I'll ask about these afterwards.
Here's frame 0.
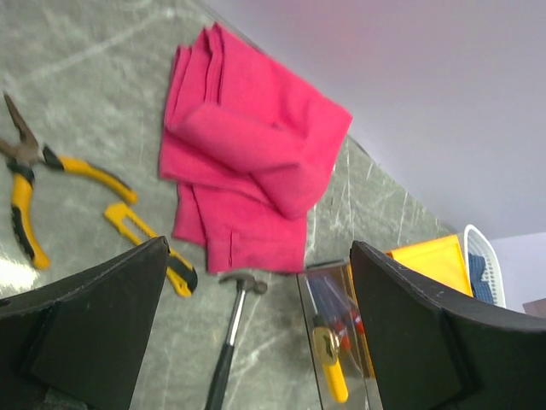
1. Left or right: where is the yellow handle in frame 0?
left
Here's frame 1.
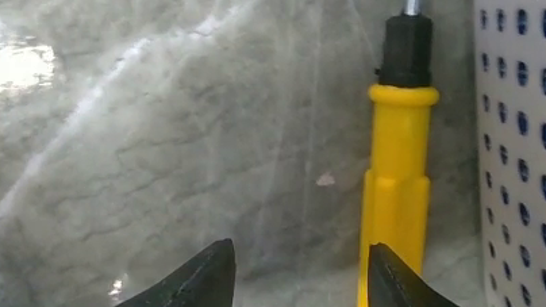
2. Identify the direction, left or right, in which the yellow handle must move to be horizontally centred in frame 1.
left
